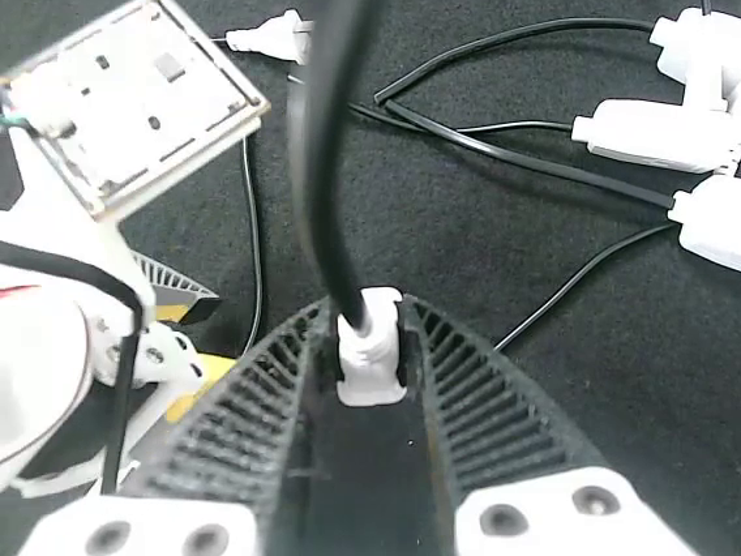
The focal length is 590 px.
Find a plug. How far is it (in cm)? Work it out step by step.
Position in the image: (369, 354)
Edge pixels: (338, 347), (398, 346)
Apparent span = √((398 − 338)² + (347 − 346)²) = 60 px
True span ≈ 1.3 cm
Distance from the camera = focal length × true span ÷ apparent span = 590 × 1.3 ÷ 60 = 12.8 cm
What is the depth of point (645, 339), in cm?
22.1
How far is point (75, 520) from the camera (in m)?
0.07
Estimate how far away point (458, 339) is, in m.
0.12
